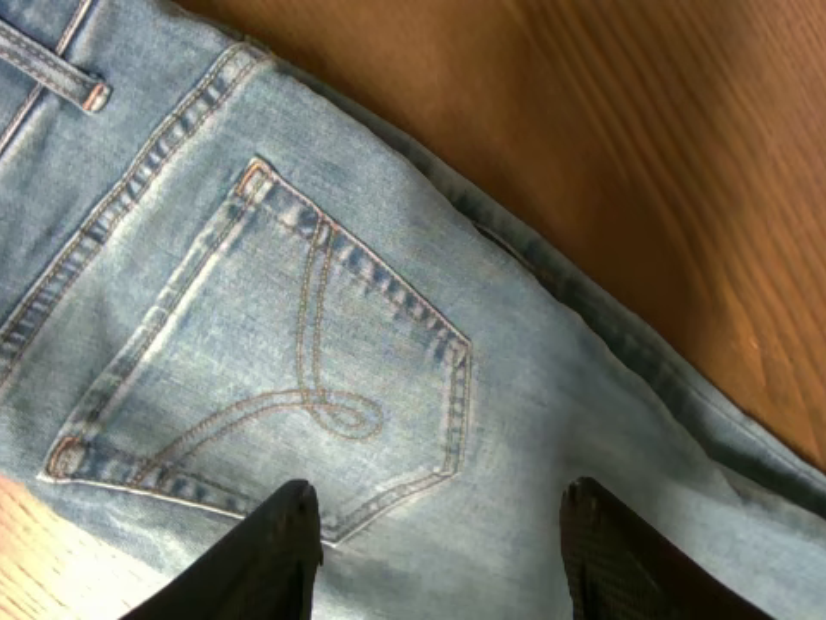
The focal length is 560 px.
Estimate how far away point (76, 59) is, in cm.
18.9
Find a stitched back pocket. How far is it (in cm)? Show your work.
Location: (286, 376)
Edges: (146, 313), (405, 498)
Size in the image = √((405 − 146)² + (498 − 313)²) = 318 px
Physical size ≈ 13.5 cm
Depth = focal length × physical size / size in the image = 560 × 13.5 / 318 = 23.8 cm
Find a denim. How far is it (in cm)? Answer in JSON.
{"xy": [221, 303], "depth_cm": 21.4}
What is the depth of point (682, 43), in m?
0.275
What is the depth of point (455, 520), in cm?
26.3
